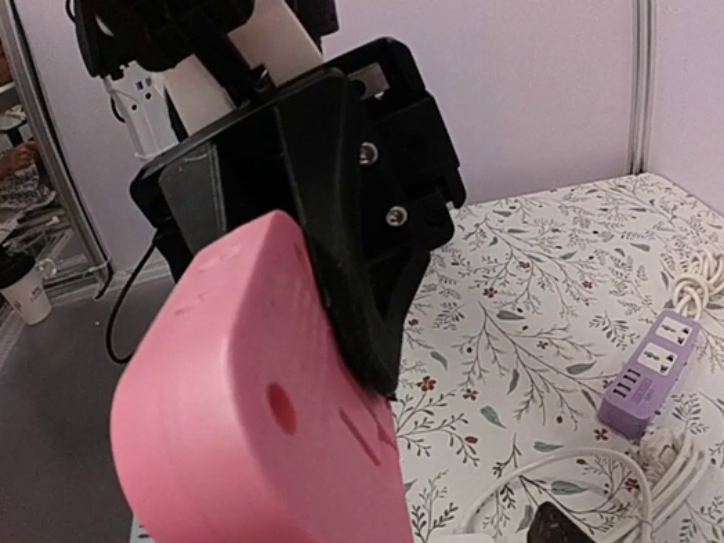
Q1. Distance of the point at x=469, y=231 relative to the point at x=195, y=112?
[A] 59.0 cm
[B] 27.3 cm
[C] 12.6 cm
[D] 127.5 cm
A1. A

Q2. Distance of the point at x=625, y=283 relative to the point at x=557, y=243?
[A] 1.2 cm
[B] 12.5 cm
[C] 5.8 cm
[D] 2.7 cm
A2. B

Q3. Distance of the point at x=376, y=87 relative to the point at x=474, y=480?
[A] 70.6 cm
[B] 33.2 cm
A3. B

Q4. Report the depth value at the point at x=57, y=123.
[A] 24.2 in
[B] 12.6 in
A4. A

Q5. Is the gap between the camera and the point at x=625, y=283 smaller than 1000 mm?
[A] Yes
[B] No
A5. A

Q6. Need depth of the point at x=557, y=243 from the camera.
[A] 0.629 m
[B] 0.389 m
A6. A

